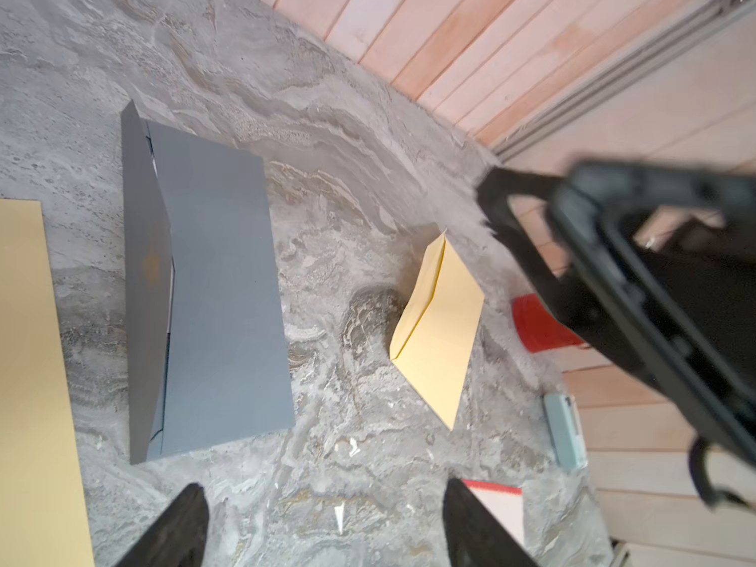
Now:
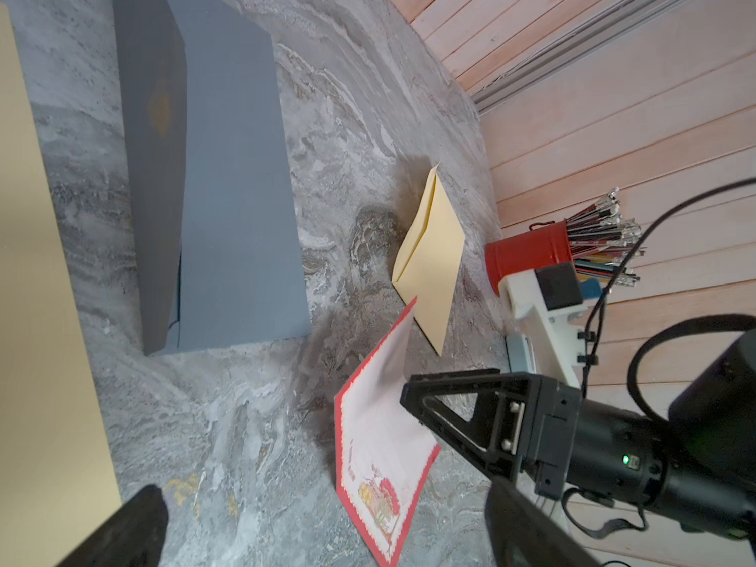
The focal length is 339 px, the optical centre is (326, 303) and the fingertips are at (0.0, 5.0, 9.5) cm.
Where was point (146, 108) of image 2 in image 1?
[140, 264]
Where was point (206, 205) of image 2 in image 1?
[194, 322]
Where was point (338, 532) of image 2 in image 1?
out of view
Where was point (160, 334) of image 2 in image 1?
[143, 445]
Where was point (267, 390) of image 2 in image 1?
[247, 485]
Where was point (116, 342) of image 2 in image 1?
[106, 455]
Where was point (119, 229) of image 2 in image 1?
[115, 357]
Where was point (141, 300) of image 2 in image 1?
[130, 415]
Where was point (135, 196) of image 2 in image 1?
[130, 329]
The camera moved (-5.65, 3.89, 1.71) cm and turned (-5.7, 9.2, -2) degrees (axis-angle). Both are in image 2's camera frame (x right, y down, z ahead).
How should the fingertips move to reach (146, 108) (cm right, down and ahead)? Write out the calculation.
Same point in image 1: (140, 264)
Lens distortion: small, but non-square pixels can throw off triangulation
Estimated depth ≈ 16.3 cm
Right of the camera ≈ -8.7 cm
Down from the camera ≈ -8.8 cm
Offset = (right, down, depth) − fingertips = (-8.7, -8.8, 16.3) − (0.0, 5.0, 9.5) = (-8.7, -13.8, 6.8) cm
Between the fingers? no
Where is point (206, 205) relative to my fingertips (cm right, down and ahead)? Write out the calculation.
Same point in image 1: (194, 322)
Lens distortion: small
Corrected for the turn = (194, 322) rotated by (5.7, -9.2, 2) degrees = (126, 282)
Parallax in x = 126 − 206 = -80 px
Pixels from centre = 126 − 326 = -200 px
Depth = (focal length × move right − pixels from centre × move ahead) ÷ parallax = (339 × (-5.65) − (-200) × 1.71) ÷ (-80) = (-1915.35 − (-342)) ÷ (-80) = -1573.35 ÷ (-80) = 19.7 cm
Right of the camera ≈ -7.0 cm
Down from the camera ≈ -5.4 cm
Offset = (right, down, depth) − fingertips = (-7.0, -5.4, 19.7) − (0.0, 5.0, 9.5) = (-7.0, -10.4, 10.2) cm
Between the fingers? no
